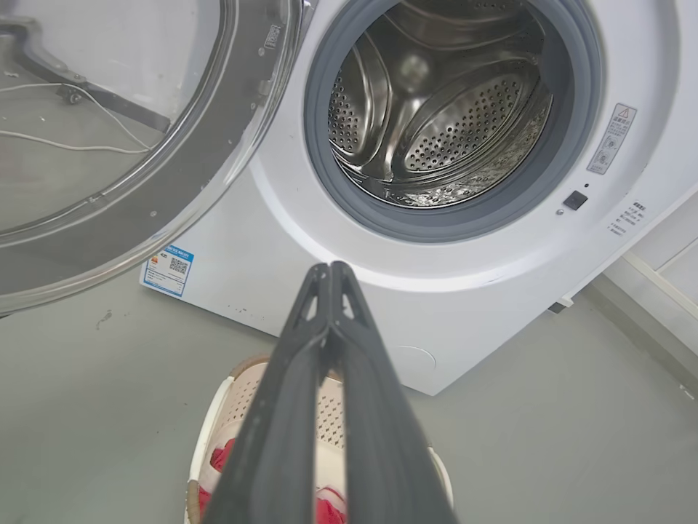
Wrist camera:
From where this photo was taken, how far away is point <549, 257>?
A) 12 inches B) 20 inches C) 35 inches
Answer:
B
is point <664, 241> more distant from the lens than point <51, 490>
A) No B) Yes
Answer:
B
How far would I have to move to get from point <664, 241> to point <656, 36> in a straight line?
A) 64 inches B) 42 inches
Answer:
A
From where this photo was taken, how far away is point <656, 36>?
A) 8 inches B) 3 inches C) 14 inches D) 5 inches
Answer:
C
Find the depth of point <694, 442>.
A) 93 inches B) 45 inches
Answer:
B
What's the 3D distance point <622, 225> to point <249, 379>?
A) 37 inches B) 12 inches C) 21 inches
Answer:
C
